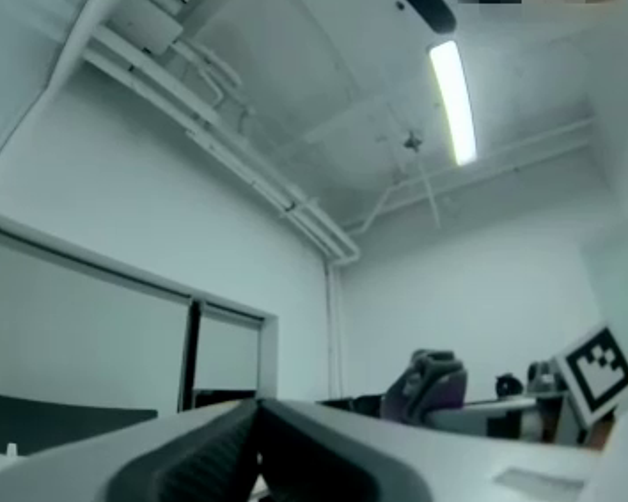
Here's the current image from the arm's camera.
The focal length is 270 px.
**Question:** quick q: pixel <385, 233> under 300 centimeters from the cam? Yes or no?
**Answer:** no

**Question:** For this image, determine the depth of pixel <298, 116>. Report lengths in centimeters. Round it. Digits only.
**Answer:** 275

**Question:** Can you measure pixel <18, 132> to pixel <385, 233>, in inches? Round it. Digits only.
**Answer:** 157

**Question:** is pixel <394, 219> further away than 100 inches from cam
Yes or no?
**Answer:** yes

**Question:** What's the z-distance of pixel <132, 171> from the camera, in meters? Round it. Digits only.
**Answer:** 1.55

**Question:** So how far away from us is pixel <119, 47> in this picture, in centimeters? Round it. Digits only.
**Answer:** 113

